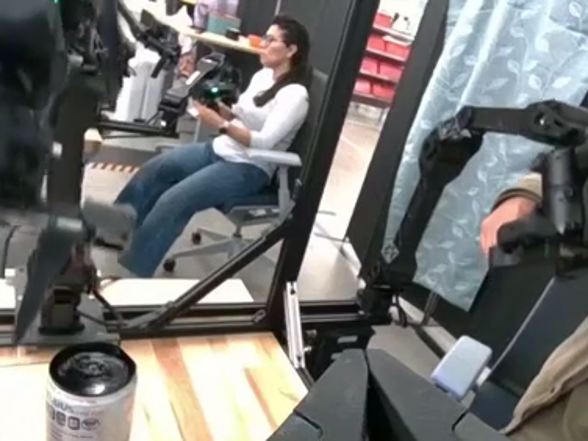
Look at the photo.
[request] Depth to the black-topped can at (93, 369), please. Measure in meters. Answer in a sentence.
[reply] The black-topped can at (93, 369) sits about 0.337 meters away.
[request] Could you tell me how far to the left or right the black-topped can at (93, 369) is from the fingers (meters)? Answer in a sentence.
[reply] I'd say 0.163 meters to the left.
